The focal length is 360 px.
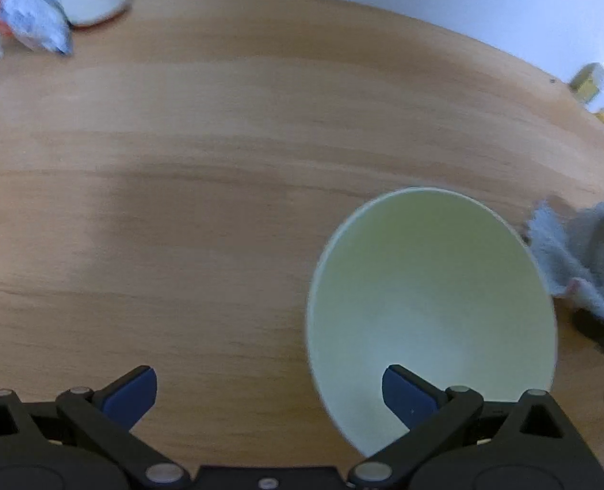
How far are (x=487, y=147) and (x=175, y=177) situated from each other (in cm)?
26.9

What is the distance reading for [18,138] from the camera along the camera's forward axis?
0.23 meters

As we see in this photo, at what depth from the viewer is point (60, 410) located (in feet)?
0.22

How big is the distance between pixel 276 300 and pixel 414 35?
1.102 feet

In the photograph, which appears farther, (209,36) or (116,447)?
(209,36)

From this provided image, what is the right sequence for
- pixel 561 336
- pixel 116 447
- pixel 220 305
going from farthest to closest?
pixel 561 336 → pixel 220 305 → pixel 116 447

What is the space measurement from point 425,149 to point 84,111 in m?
0.28

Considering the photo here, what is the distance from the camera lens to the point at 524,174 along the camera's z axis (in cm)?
29.2

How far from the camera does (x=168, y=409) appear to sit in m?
0.18

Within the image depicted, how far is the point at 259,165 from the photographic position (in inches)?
9.56

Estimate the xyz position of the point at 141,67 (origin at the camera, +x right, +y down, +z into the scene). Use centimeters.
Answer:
(-13.7, -16.1, 26.5)

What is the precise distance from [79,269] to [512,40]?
0.53m

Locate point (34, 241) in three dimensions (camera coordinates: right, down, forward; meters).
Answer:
(-0.184, -0.008, 0.197)

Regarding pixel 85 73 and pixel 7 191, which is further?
pixel 85 73

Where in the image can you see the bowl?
(428, 308)

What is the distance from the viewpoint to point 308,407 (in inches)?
7.55

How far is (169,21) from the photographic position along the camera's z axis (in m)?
0.29

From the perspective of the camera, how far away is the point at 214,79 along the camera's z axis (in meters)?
0.27
